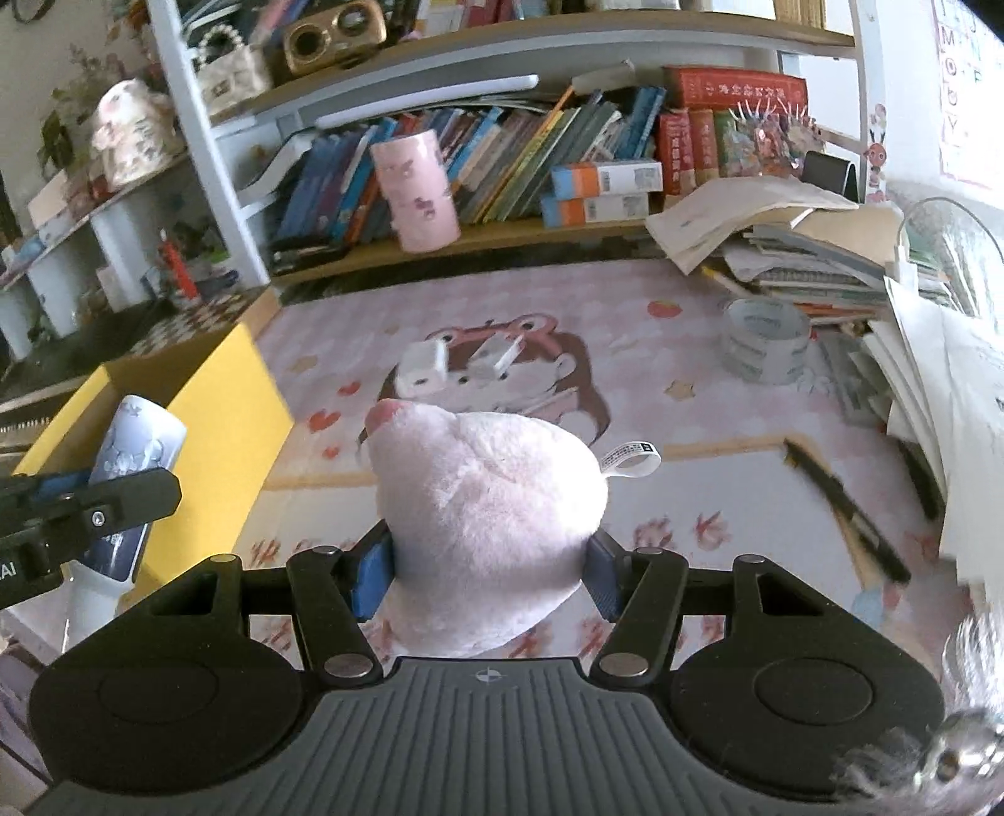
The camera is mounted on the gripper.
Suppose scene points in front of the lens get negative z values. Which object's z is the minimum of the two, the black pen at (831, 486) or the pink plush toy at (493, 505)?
The black pen
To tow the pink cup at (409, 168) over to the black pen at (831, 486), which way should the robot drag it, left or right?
Right
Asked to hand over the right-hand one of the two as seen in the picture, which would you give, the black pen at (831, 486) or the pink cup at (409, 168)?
The black pen
